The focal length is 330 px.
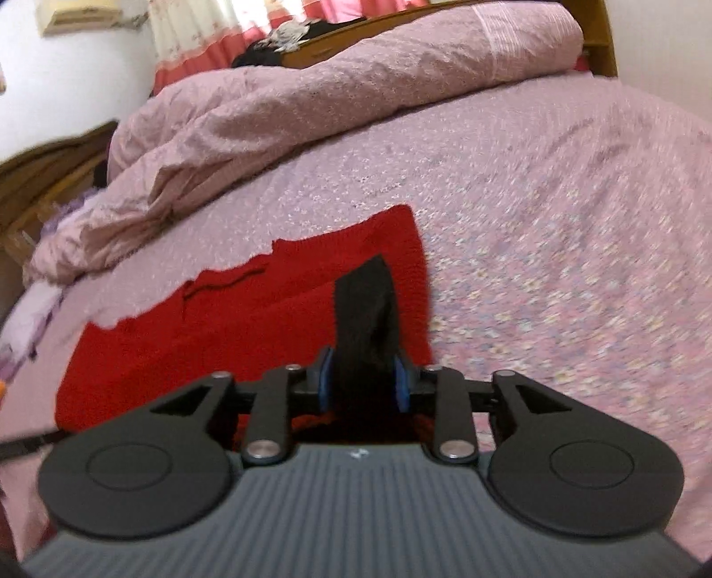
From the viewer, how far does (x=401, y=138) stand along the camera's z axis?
0.498 meters

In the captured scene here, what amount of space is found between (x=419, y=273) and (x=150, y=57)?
10.498ft

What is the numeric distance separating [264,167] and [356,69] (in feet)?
0.913

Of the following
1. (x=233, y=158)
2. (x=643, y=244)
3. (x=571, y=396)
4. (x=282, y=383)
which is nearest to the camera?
(x=282, y=383)

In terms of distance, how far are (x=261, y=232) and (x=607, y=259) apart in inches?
15.63

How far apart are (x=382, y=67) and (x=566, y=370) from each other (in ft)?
1.987

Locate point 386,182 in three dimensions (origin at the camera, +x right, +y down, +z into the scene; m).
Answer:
(0.032, -0.116, 0.404)

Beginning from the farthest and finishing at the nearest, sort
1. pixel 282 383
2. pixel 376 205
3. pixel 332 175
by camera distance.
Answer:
pixel 332 175, pixel 376 205, pixel 282 383

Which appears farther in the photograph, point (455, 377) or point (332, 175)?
point (332, 175)

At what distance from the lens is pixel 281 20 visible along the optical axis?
81.52 inches

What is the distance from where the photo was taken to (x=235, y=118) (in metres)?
0.577

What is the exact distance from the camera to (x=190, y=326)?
0.999 ft

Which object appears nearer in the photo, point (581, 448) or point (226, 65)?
point (581, 448)

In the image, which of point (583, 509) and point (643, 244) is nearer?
point (583, 509)

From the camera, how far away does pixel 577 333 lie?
164 mm

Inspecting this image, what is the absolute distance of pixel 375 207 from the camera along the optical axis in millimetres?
365

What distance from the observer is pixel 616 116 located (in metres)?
0.303

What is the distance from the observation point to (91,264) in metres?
0.664

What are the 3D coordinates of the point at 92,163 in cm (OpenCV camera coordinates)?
(-154.5, -64.1, 136.2)

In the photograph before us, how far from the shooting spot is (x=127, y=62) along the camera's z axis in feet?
5.654

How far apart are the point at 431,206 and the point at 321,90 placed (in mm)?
398

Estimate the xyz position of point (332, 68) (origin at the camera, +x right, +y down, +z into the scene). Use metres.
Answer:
(-0.056, -0.408, 0.565)

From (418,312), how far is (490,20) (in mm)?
758
